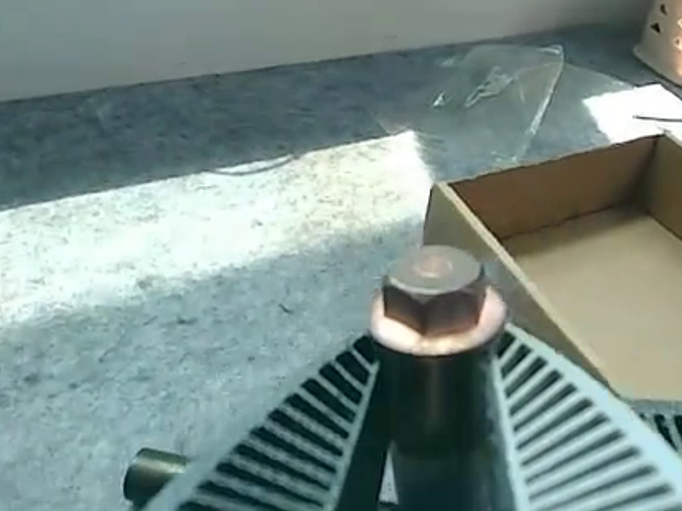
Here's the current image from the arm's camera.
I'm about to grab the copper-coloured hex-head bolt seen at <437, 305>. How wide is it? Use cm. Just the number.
1.9
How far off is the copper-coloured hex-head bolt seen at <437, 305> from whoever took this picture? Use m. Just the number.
0.103
